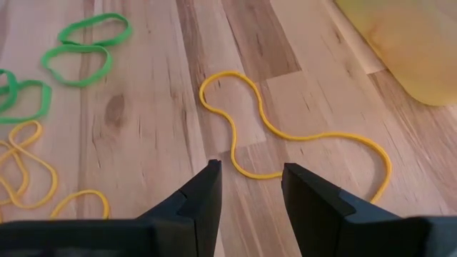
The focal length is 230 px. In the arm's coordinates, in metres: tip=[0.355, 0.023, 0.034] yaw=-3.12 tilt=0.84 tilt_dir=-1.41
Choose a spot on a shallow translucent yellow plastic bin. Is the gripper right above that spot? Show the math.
Shallow translucent yellow plastic bin: at (407, 28)
Spot straight below the gripper: (260, 190)
Gap right in the picture: about 0.124 m
Gap up in the picture: about 0.125 m
Picture right, in the arm's axes = (cos(yaw), sin(yaw)) = (cos(-3.12), sin(-3.12)) = (-1.000, -0.022)
Picture up, in the arm's axes = (-sin(yaw), cos(yaw)) = (0.022, -1.000)
Move = gap right * picture right + gap up * picture up = 0.124 * (-1.000, -0.022) + 0.125 * (0.022, -1.000) = (-0.121, -0.128) m
New position = tip + move = (0.355, 0.023) + (-0.121, -0.128) = (0.234, -0.105) m
Distance to move = sqrt((-0.121)^2 + (-0.128)^2) = 0.176 m
Lined up (within 0.02 m)? 0.176 >= 0.02, so no
